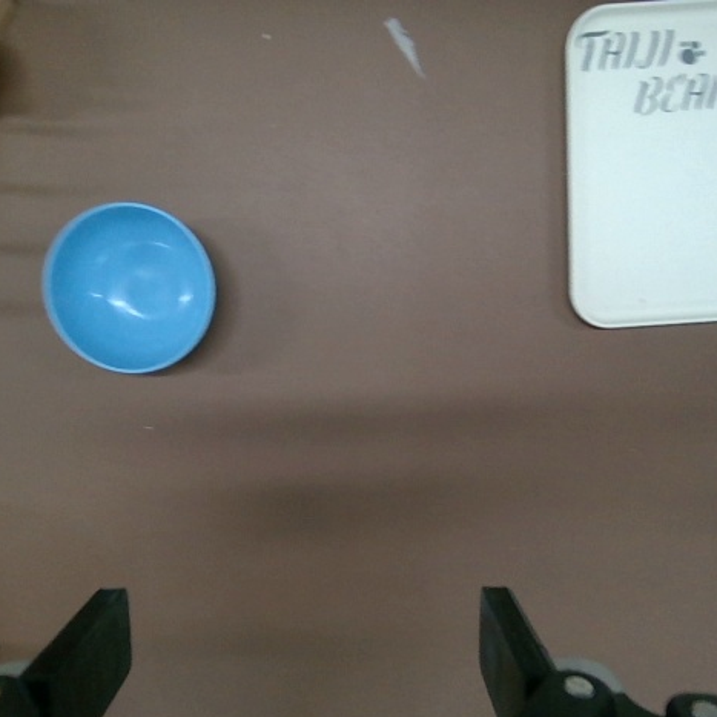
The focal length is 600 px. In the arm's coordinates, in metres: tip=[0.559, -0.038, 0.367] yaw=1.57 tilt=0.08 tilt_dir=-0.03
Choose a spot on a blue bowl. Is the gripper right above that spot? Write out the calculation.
Blue bowl: at (129, 284)
Going straight down, the gripper lands at: (333, 373)
Offset right in the image ≈ -0.173 m
Offset up in the image ≈ 0.082 m
Image right, in the arm's axes = (cos(yaw), sin(yaw)) = (cos(1.57), sin(1.57)) = (0.001, 1.000)
Image up, in the arm's axes = (-sin(yaw), cos(yaw)) = (-1.000, 0.001)
Move = offset right × image right + offset up × image up = -0.173 × (0.001, 1.000) + 0.082 × (-1.000, 0.001) = (-0.082, -0.173) m
Goal = tip + move = (0.559, -0.038) + (-0.082, -0.173) = (0.477, -0.211) m
Distance to move = √((-0.082)² + (-0.173)²) = 0.191 m
Lined up (within 0.02 m)? 0.191 ≥ 0.02, so no
